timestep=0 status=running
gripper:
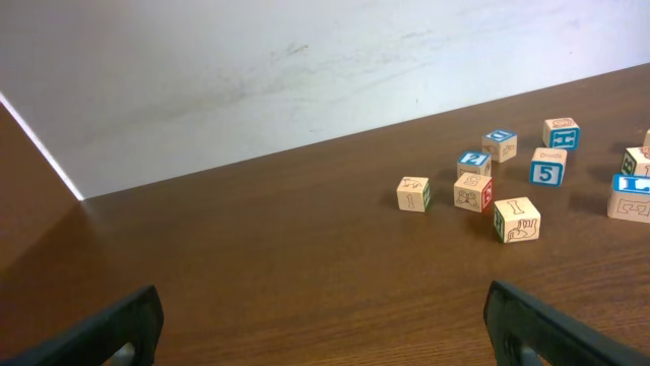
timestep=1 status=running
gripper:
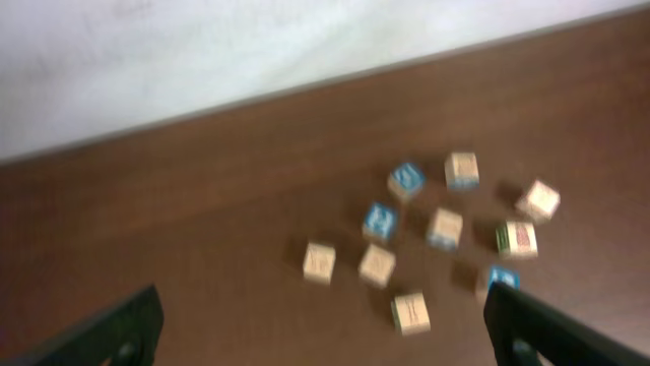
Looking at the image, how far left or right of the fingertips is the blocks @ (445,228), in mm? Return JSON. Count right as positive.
{"right_mm": 137}
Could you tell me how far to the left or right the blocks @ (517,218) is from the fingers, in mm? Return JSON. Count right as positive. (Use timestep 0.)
{"right_mm": 175}
